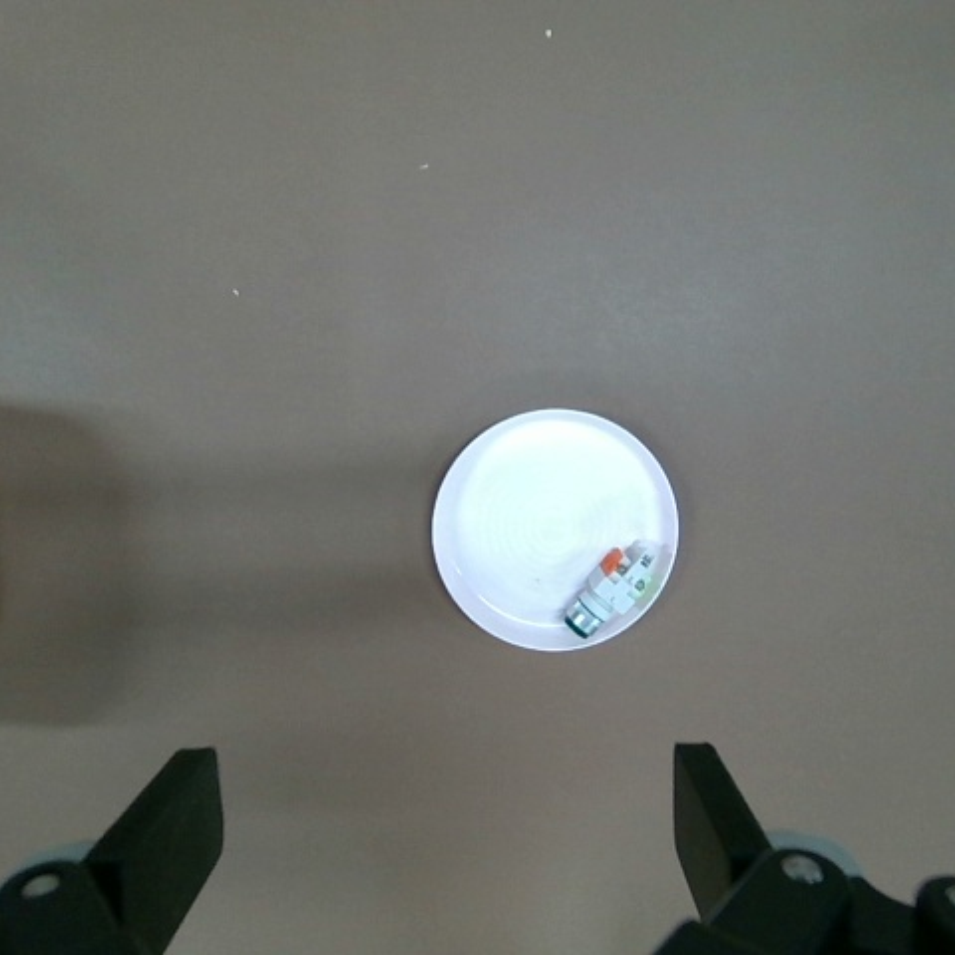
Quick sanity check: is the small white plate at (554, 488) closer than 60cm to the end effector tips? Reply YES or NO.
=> YES
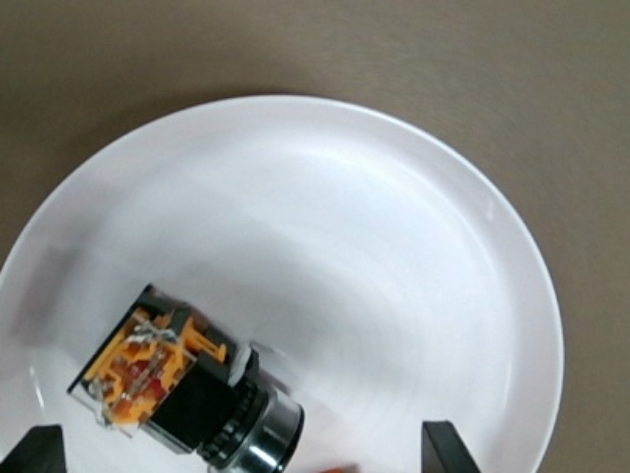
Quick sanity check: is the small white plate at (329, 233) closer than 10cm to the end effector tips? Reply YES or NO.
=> YES
